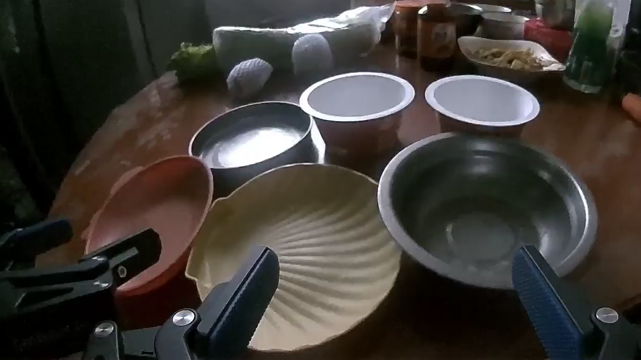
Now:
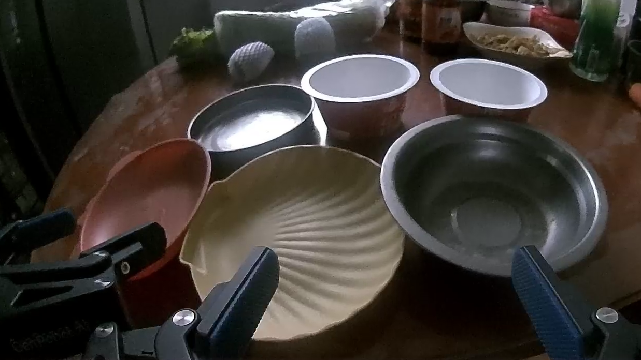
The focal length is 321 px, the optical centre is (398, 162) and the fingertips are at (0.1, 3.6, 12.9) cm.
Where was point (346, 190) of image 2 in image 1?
[344, 206]
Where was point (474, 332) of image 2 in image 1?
[470, 342]
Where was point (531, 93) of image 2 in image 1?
[524, 109]
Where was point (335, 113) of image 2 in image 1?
[332, 131]
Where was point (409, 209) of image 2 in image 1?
[405, 225]
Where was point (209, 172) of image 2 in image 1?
[212, 189]
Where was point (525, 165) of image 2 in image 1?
[517, 180]
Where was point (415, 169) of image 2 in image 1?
[411, 186]
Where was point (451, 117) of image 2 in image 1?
[446, 134]
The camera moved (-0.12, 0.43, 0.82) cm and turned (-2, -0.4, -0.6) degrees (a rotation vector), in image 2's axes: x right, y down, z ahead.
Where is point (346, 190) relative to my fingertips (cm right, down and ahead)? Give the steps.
Same point in image 1: (344, 206)
Lens distortion: small
Corrected for the turn = (344, 206) rotated by (2, 0.4, 0.6) degrees = (346, 194)
Disparity in y = 194 − 190 = 4 px, too small to triangulate
Depth by eye ≈ 23.1 cm
Right of the camera = (x − centre x) × depth ÷ focal length = (346 − 398) × 23.1 ÷ 321 = -3.7 cm
Down from the camera = (y − centre y) × depth ÷ focal length = (190 − 162) × 23.1 ÷ 321 = 2.0 cm
From the fingertips = (right, down, depth) − fingertips = (-3.7, 2.0, 23.1) − (0.1, 3.6, 12.9) = (-3.8, -1.6, 10.2) cm
Between the fingers? no
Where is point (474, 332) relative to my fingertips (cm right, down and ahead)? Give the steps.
Same point in image 1: (470, 342)
Lens distortion: too large to triangulate
Depth by eye ≈ 15.6 cm
Right of the camera ≈ 4.3 cm
Down from the camera ≈ 9.5 cm
From the fingertips = (right, down, depth) − fingertips = (4.3, 9.5, 15.6) − (0.1, 3.6, 12.9) = (4.2, 5.9, 2.7) cm
Between the fingers? no
